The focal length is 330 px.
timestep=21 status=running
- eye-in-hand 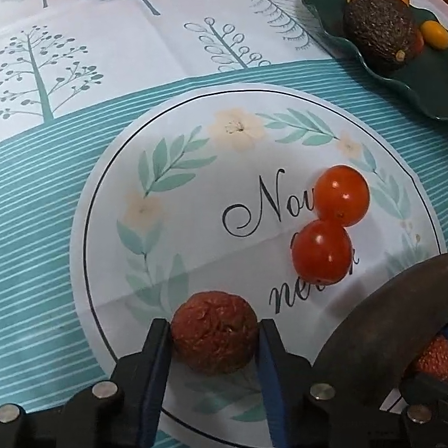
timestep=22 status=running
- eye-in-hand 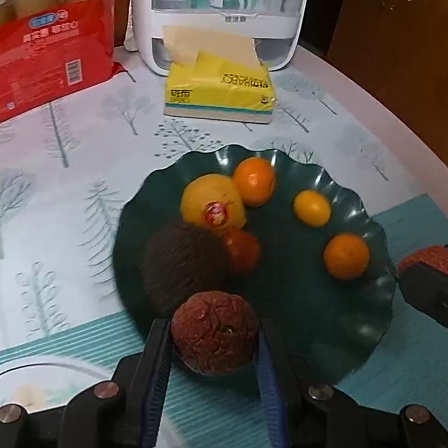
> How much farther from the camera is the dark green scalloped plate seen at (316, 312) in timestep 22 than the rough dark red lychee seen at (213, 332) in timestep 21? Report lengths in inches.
5.6 in
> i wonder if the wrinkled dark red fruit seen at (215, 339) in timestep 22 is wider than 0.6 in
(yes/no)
yes
